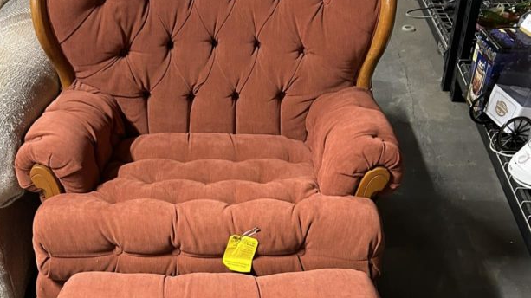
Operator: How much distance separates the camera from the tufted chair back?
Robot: About 2.13 m from the camera.
